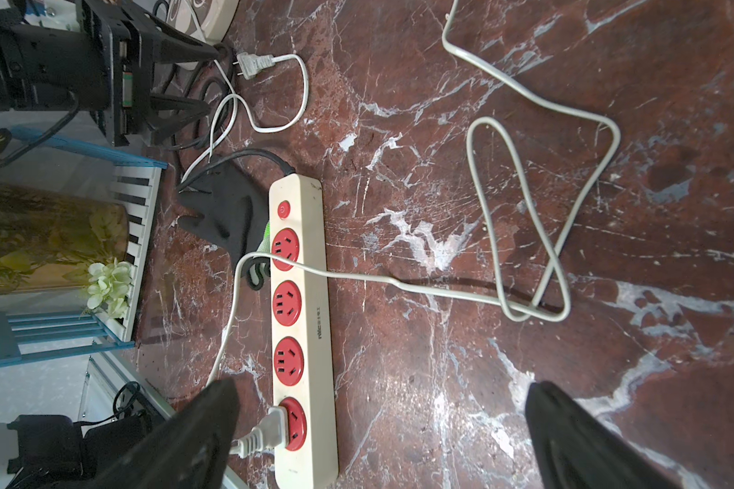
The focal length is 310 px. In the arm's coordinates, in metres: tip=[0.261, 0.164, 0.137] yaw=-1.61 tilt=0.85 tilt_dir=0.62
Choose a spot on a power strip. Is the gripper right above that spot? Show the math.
Power strip: at (305, 465)
Where the gripper would land: (496, 332)
Gap right in the picture ≈ -0.142 m
Gap up in the picture ≈ -0.102 m
Picture right, in the arm's axes = (cos(yaw), sin(yaw)) = (cos(-1.61), sin(-1.61)) = (-0.039, -0.999)
Picture up, in the arm's axes = (-sin(yaw), cos(yaw)) = (0.999, -0.039)
Move = gap right · picture right + gap up · picture up = -0.142 · (-0.039, -0.999) + (-0.102) · (0.999, -0.039) = (-0.096, 0.146) m
New position = tip + move = (0.261, 0.164) + (-0.096, 0.146) = (0.165, 0.310) m
Length of the move = √((-0.096)² + 0.146²) = 0.175 m
Lined up (within 0.02 m)? 0.175 ≥ 0.02, so no
